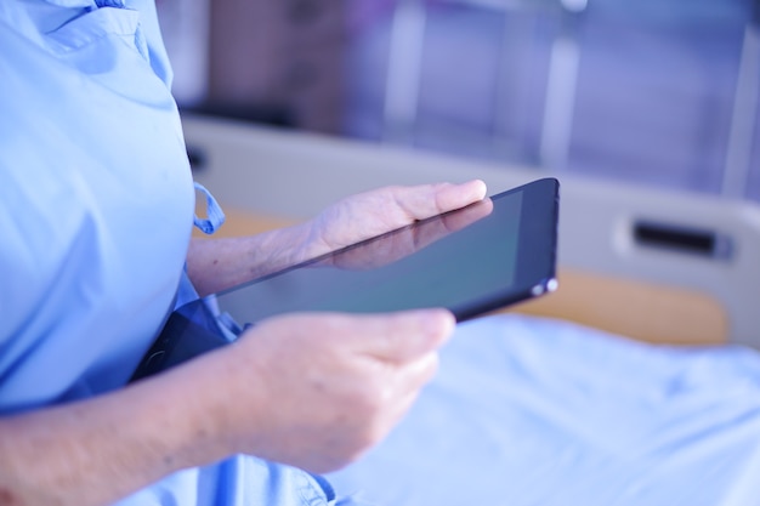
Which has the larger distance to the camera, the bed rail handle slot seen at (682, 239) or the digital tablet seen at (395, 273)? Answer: bed rail handle slot
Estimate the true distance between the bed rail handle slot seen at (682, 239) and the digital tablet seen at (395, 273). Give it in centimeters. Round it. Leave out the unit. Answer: 55
